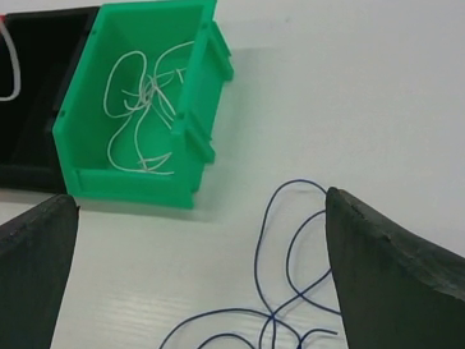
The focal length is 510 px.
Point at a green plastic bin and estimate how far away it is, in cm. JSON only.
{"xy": [151, 27], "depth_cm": 47.6}
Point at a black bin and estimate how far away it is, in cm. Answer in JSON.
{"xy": [5, 142], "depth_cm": 52.2}
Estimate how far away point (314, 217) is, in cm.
39.9
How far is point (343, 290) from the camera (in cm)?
13.1
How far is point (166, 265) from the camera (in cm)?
42.0
